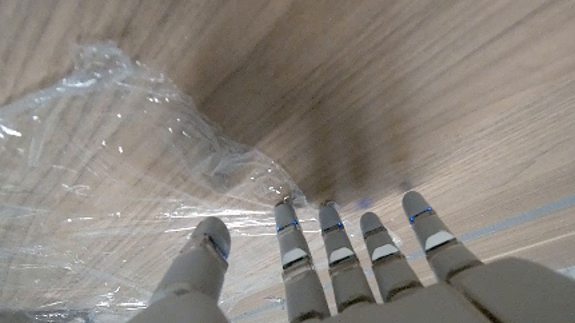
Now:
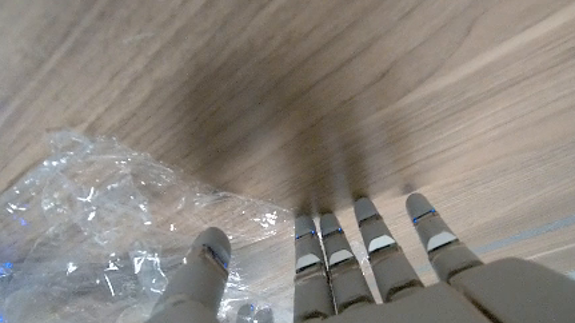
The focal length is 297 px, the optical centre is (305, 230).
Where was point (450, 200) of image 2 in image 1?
[565, 103]
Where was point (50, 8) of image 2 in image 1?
out of view
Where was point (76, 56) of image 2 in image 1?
out of view
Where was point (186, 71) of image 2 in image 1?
out of view
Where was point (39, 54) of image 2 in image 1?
out of view
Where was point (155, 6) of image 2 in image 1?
out of view
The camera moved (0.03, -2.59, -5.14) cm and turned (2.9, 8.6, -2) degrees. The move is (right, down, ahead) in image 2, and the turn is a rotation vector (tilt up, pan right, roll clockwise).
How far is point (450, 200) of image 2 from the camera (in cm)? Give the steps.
In image 1: (565, 103)
Lens distortion: small, but non-square pixels can throw off triangulation
Estimated depth ≈ 21.9 cm
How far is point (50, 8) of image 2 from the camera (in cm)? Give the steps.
In image 1: out of view, so can't triangulate
Estimated depth ≈ 8.6 cm
